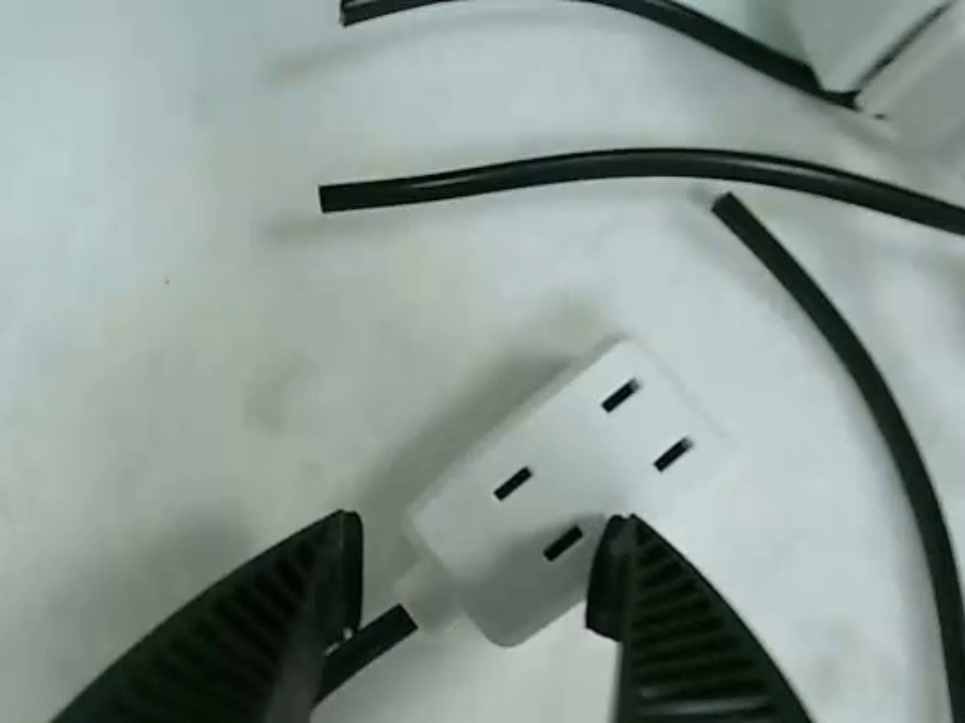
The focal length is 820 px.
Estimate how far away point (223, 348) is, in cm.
18.2
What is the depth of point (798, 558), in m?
0.168
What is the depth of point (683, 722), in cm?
8.7
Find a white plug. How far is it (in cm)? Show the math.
Pixel: (610, 441)
Opposite edges: (419, 625), (676, 385)
Size in pixels = sqrt((676 - 419)**2 + (625 - 385)**2) = 352 px
Physical size ~ 6.7 cm
Depth = focal length * physical size / size in pixels = 820 * 6.7 / 352 = 15.6 cm
